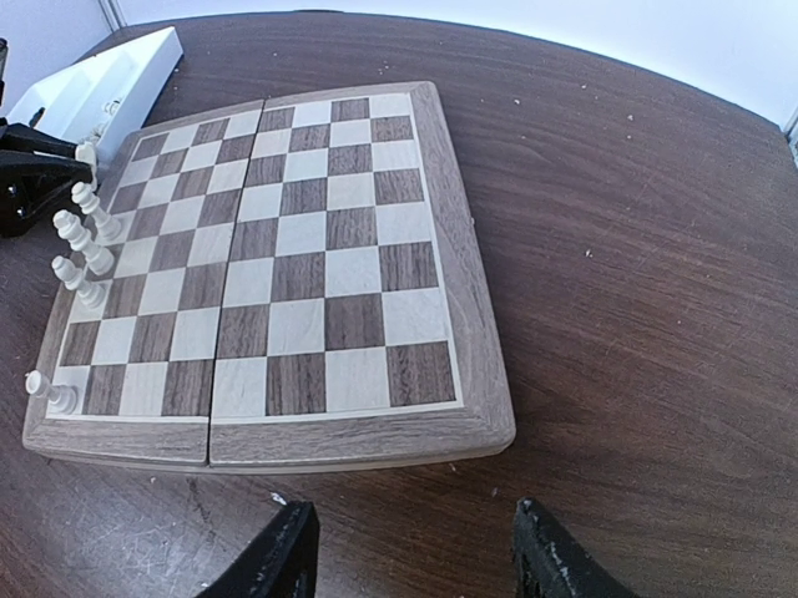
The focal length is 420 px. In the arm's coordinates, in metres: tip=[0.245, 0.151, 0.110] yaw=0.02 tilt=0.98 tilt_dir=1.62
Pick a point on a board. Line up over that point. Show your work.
Board: pixel (292, 320)
Where the gripper would land: (420, 529)
Error right in the picture ≈ -0.062 m
Error up in the picture ≈ 0.099 m
Picture right, in the arm's axes = (cos(yaw), sin(yaw)) = (cos(0.02), sin(0.02)) = (1.000, 0.020)
Picture up, in the arm's axes = (-sin(yaw), cos(yaw)) = (-0.020, 1.000)
Move = error right × picture right + error up × picture up = -0.062 × (1.000, 0.020) + 0.099 × (-0.020, 1.000) = (-0.064, 0.098) m
New position = tip + move = (0.245, 0.151) + (-0.064, 0.098) = (0.181, 0.249) m
Distance to move = √((-0.064)² + 0.098²) = 0.117 m
Lined up before moving (within 0.02 m)? 0.117 ≥ 0.02, so no
